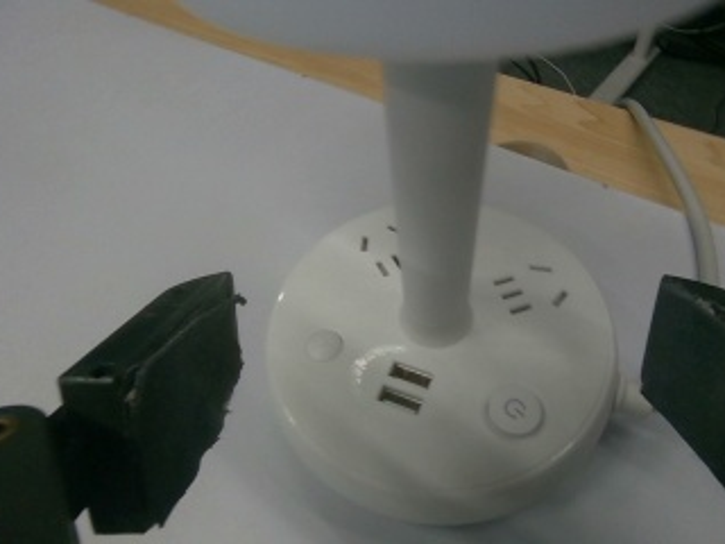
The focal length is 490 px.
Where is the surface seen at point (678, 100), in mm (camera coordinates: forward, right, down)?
(1294, 868, -470)

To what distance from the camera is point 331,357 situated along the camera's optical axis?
6.35 inches

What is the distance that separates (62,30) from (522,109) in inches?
14.44

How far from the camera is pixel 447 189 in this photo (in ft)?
0.36

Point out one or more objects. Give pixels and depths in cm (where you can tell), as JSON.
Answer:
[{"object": "thin white stem", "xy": [436, 193], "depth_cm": 11.2}, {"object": "white cord", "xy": [692, 207]}]

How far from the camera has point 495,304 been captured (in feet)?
0.55

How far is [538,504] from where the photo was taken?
153mm

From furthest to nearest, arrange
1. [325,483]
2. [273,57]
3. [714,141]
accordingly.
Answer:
1. [273,57]
2. [714,141]
3. [325,483]

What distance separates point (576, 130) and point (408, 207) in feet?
0.76

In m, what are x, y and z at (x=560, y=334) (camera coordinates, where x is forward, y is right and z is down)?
(0.156, 0.065, 0.020)

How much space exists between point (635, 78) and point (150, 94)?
1443 millimetres

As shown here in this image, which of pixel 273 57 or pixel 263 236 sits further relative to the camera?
pixel 273 57

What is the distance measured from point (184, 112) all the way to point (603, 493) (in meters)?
0.30

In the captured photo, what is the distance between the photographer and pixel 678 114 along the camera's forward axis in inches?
49.59

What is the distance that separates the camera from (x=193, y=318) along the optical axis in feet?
0.26

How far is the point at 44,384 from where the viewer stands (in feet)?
0.66

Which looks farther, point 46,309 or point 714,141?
point 714,141

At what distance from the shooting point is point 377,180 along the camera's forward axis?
257 mm
